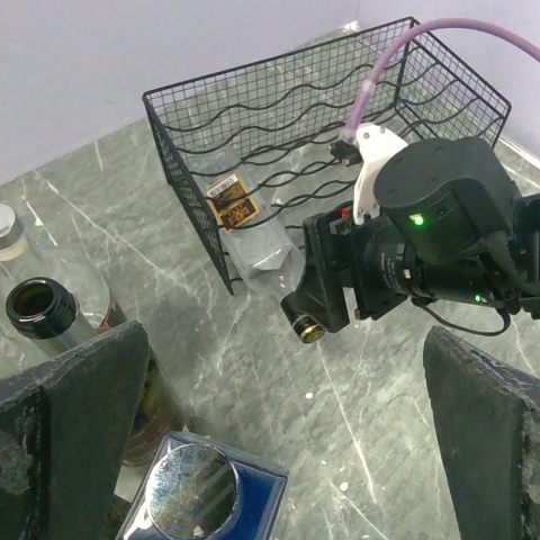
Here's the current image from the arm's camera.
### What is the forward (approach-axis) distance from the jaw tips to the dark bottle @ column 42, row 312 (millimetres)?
about 55 mm

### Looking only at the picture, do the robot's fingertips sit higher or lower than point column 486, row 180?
lower

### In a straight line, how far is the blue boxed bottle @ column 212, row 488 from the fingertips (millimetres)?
about 71 mm

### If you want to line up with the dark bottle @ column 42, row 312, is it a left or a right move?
left

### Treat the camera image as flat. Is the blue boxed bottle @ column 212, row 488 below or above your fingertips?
below

